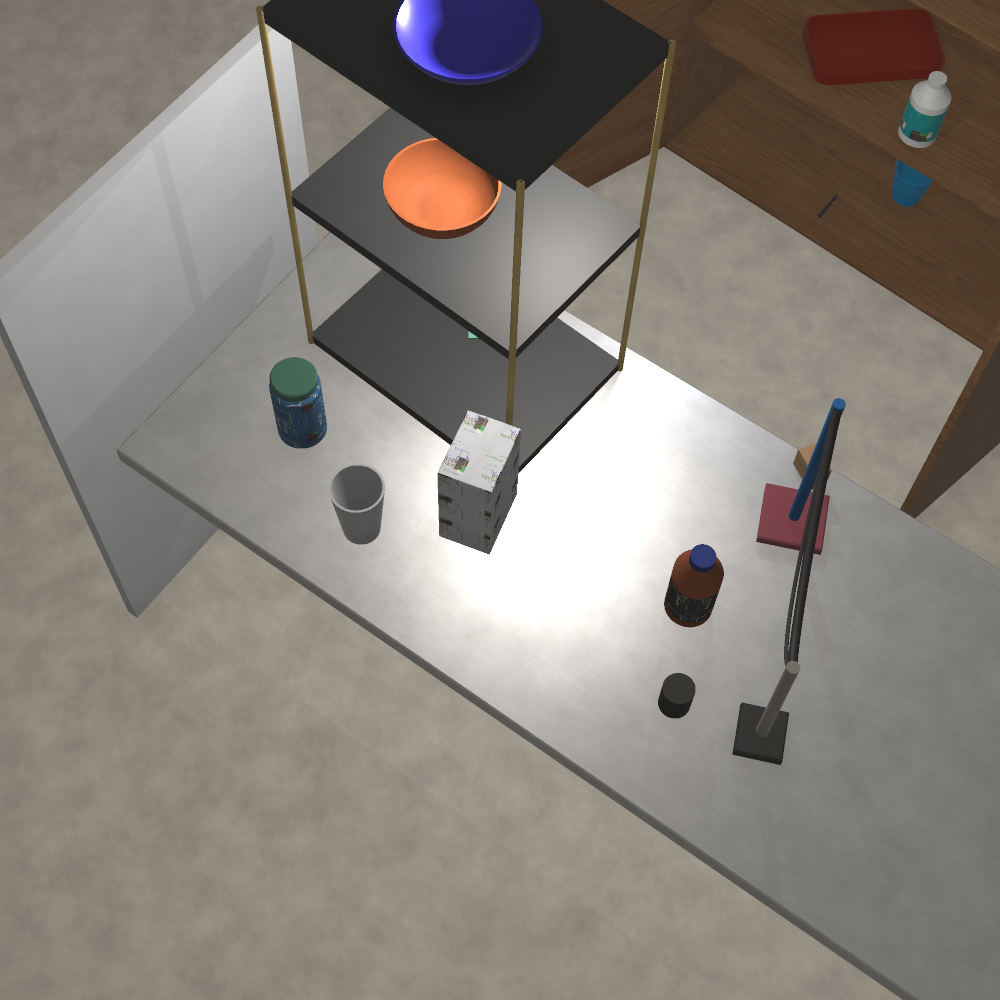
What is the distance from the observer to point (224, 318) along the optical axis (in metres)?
2.29

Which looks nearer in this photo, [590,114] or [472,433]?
[590,114]

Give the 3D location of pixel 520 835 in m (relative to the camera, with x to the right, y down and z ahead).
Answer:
(0.032, 0.526, 2.437)

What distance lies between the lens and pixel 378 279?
6.870 feet

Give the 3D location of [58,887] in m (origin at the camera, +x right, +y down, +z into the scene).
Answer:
(-0.677, 0.595, 2.384)

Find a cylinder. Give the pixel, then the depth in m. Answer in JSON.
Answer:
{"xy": [676, 695], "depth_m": 1.787}

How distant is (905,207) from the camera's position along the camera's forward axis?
9.967ft

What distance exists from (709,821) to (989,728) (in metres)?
0.36

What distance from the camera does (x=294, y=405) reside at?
189.0 cm

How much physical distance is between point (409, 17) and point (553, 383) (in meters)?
0.62

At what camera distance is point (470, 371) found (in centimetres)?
202.7

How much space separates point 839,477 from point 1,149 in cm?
190.6

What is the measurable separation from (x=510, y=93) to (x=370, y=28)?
16.1 cm

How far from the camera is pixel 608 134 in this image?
2946 millimetres

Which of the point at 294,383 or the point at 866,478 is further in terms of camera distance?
the point at 866,478

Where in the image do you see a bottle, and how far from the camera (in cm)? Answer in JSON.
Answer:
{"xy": [694, 586], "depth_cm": 179.2}

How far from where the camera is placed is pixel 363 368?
2026 mm

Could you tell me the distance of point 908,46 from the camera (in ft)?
9.20

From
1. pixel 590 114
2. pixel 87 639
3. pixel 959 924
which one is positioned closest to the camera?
pixel 590 114
